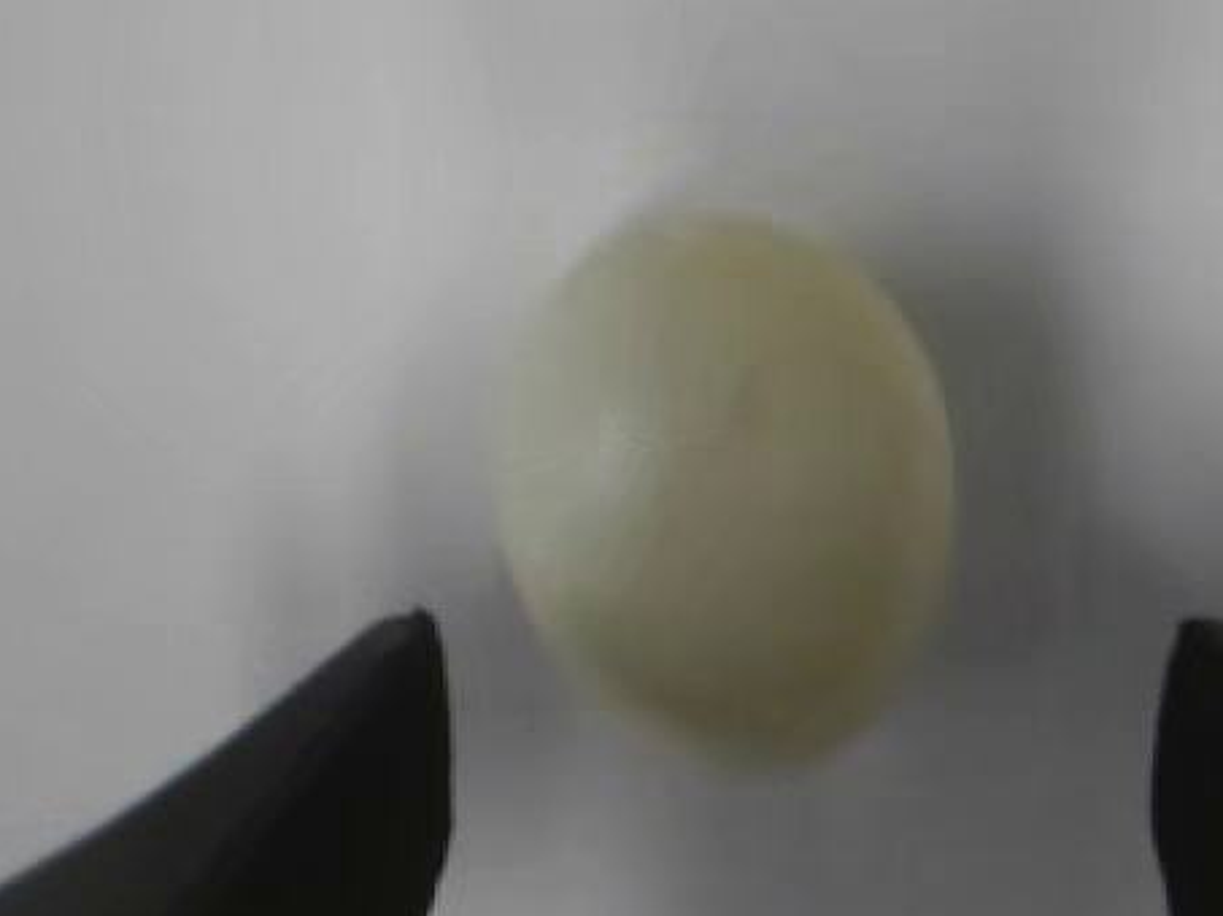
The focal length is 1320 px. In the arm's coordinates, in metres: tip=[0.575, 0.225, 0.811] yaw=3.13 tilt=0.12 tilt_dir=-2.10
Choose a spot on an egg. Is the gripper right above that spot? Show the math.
Egg: pixel (724, 525)
Going straight down, the gripper lands at: (804, 729)
Gap right in the picture ~ -0.007 m
Gap up in the picture ~ 0.020 m
Picture right, in the arm's axes = (cos(yaw), sin(yaw)) = (cos(3.13), sin(3.13)) = (-1.000, 0.012)
Picture up, in the arm's axes = (-sin(yaw), cos(yaw)) = (-0.012, -1.000)
Move = gap right * picture right + gap up * picture up = -0.007 * (-1.000, 0.012) + 0.020 * (-0.012, -1.000) = (0.007, -0.020) m
Goal = tip + move = (0.575, 0.225) + (0.007, -0.020) = (0.582, 0.205) m
Length of the move = sqrt(0.007**2 + (-0.020)**2) = 0.021 m
Lined up (within 0.02 m)? 0.021 >= 0.02, so no
